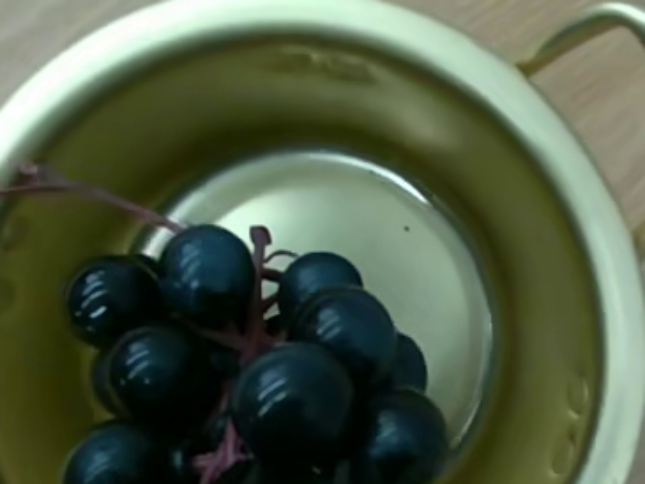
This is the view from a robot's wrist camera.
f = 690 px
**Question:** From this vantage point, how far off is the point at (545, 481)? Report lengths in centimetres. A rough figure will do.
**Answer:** 16 centimetres

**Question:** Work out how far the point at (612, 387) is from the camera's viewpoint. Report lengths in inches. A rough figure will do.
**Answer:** 6 inches

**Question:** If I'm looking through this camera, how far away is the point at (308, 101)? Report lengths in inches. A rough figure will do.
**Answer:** 8 inches

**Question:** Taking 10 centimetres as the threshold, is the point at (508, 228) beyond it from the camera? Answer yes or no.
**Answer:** yes

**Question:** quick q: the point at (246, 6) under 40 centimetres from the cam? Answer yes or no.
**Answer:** yes

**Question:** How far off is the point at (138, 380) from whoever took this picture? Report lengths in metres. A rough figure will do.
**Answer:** 0.13 metres

